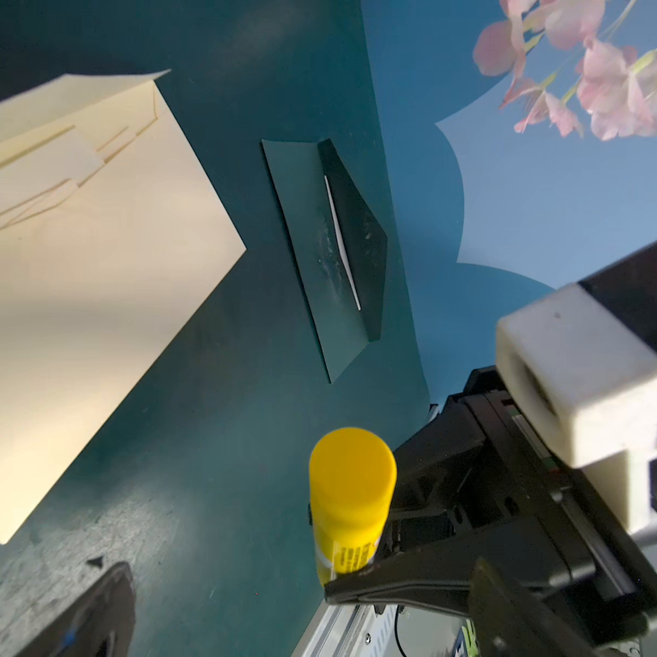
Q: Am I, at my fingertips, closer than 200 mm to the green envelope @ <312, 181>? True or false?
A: false
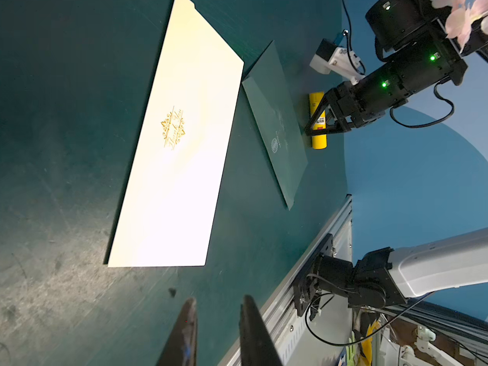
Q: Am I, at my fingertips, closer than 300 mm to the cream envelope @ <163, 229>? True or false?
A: true
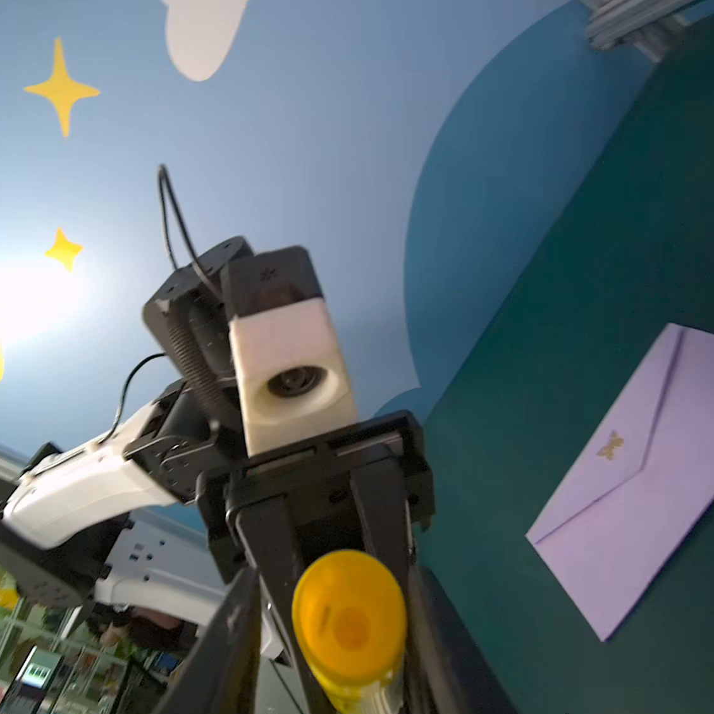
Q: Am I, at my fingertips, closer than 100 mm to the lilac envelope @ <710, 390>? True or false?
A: false
